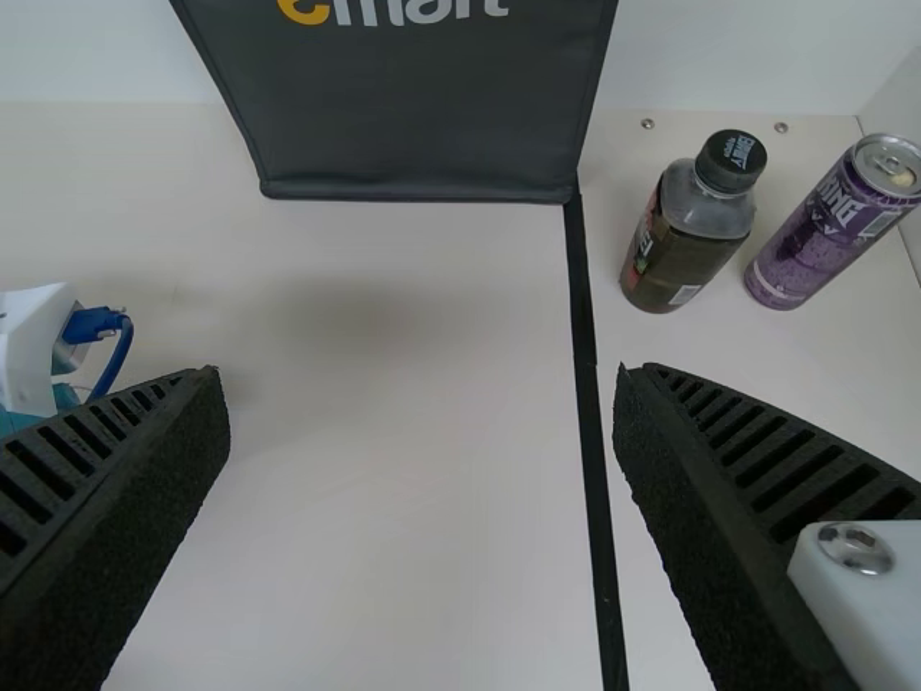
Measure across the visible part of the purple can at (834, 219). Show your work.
Actual size ≈ 5.7 cm
Opposite edges: (810, 193), (863, 252)
Apparent size = √((863 - 810)² + (252 - 193)²) = 79 px
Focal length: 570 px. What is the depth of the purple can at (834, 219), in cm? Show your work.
Distance = focal length × actual size / apparent size = 570 × 5.7 / 79 = 41.1 cm
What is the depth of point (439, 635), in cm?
38.5
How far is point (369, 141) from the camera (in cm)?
48.6
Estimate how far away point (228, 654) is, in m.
0.378
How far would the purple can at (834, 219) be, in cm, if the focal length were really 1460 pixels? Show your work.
Distance = focal length × actual size / apparent size = 1460 × 5.7 / 79 = 105.3 cm
